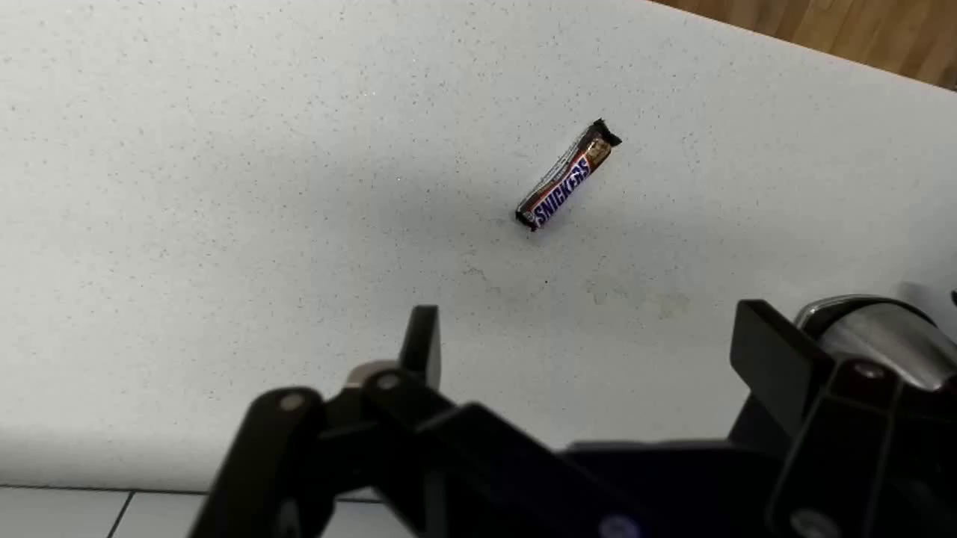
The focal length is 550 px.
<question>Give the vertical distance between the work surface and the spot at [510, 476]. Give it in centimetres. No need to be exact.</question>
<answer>46</answer>
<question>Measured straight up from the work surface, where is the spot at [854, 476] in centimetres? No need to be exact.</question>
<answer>47</answer>
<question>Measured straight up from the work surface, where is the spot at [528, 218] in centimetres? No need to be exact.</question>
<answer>2</answer>
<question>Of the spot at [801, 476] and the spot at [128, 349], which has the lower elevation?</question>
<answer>spot at [128, 349]</answer>
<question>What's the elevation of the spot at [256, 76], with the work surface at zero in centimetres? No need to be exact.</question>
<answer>0</answer>
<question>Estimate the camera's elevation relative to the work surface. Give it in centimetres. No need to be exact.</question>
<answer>52</answer>
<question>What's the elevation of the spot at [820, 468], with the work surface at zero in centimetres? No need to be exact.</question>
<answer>47</answer>
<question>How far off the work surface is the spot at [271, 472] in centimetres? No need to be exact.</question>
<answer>45</answer>
